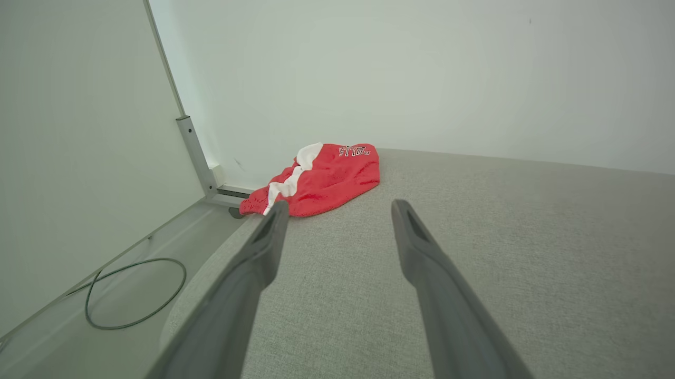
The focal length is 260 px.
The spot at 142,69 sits 69 centimetres from the camera.
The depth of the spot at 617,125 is 52 centimetres.
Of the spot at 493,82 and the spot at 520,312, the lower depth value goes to the spot at 520,312.
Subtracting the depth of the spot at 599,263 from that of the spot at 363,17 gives 35 centimetres.
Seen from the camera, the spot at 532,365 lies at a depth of 19 centimetres.
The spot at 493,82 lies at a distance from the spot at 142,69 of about 91 centimetres.
